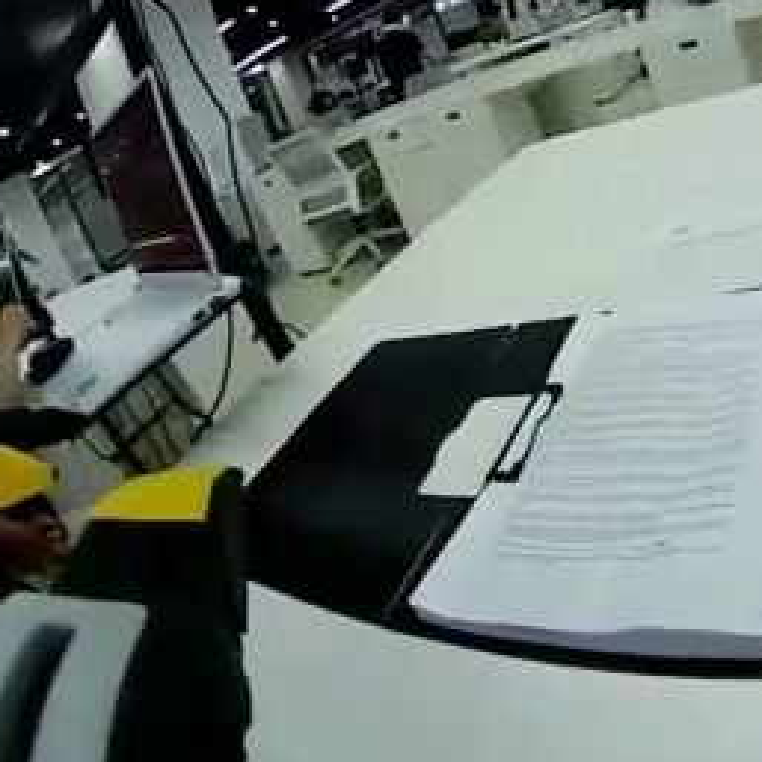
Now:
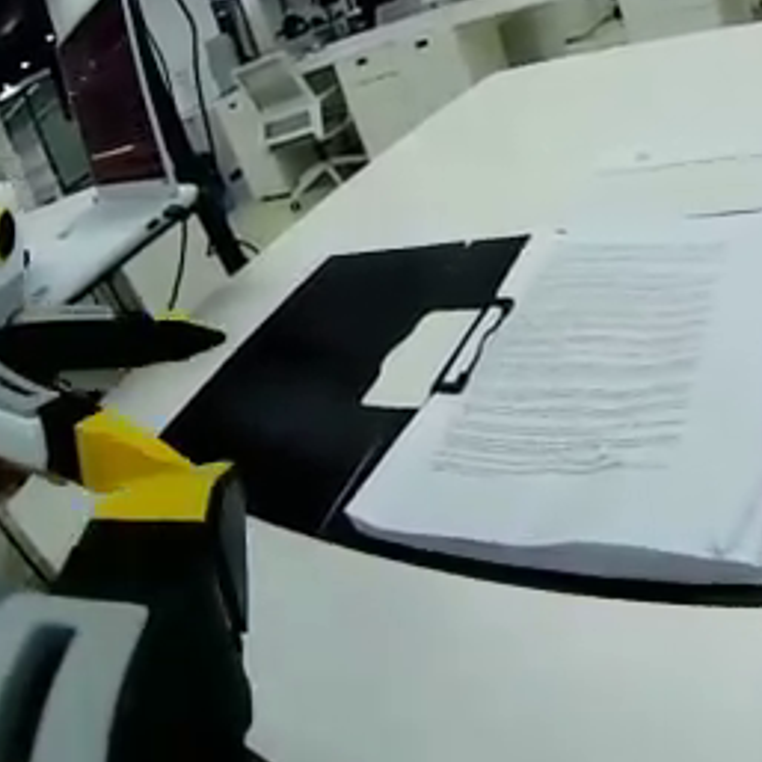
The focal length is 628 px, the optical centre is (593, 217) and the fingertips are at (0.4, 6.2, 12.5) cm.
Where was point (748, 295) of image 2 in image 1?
out of view
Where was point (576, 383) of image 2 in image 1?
[630, 469]
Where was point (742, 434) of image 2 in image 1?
out of view
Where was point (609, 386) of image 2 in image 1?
[662, 471]
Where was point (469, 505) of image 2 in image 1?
[532, 593]
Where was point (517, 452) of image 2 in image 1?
[575, 539]
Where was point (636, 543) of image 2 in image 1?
[696, 625]
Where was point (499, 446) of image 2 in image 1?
[557, 534]
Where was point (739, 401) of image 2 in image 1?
out of view
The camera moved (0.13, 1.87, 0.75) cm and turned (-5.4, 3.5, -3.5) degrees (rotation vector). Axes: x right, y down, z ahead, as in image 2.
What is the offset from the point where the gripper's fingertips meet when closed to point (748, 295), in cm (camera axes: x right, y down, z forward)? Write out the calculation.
In image 1: out of view, so can't triangulate
Estimated depth ≈ 37.4 cm
Right of the camera ≈ 9.5 cm
Down from the camera ≈ 4.7 cm
Offset = (right, down, depth) − fingertips = (9.5, 4.7, 37.4) − (0.4, 6.2, 12.5) = (9.1, -1.5, 24.9) cm
Between the fingers? no
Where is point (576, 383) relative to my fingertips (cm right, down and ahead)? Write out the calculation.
In image 1: (630, 469)
Lens distortion: too large to triangulate
Estimated depth ≈ 34.3 cm
Right of the camera ≈ -1.0 cm
Down from the camera ≈ 9.3 cm
Offset = (right, down, depth) − fingertips = (-1.0, 9.3, 34.3) − (0.4, 6.2, 12.5) = (-1.4, 3.1, 21.8) cm
Between the fingers? no
